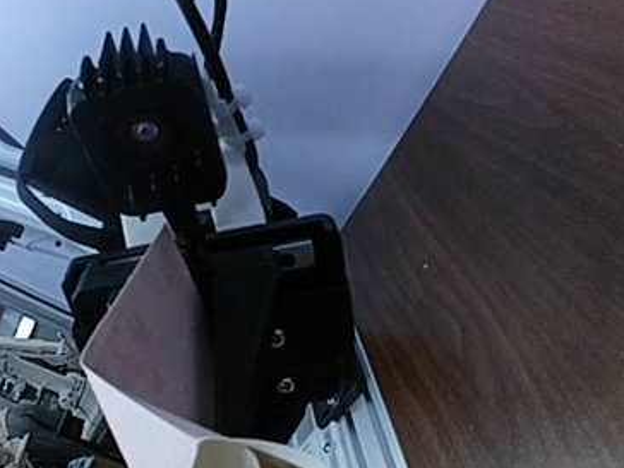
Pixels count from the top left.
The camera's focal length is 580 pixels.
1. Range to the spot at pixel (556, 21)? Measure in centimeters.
49.2 centimetres.
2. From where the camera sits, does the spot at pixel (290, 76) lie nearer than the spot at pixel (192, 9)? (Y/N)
N.
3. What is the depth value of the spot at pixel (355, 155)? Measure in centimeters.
74.3 centimetres.
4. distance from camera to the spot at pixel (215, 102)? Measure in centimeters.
16.4 centimetres.
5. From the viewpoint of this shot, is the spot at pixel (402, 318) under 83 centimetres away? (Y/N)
Y.
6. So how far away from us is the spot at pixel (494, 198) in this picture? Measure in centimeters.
48.2 centimetres.
